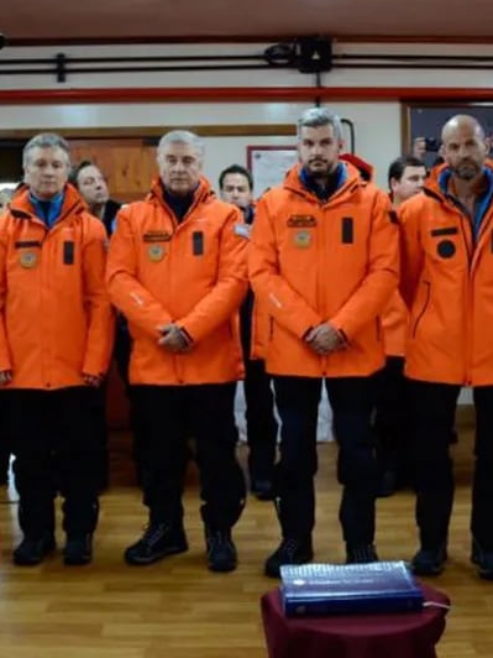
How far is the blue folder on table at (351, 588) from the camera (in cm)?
169.5
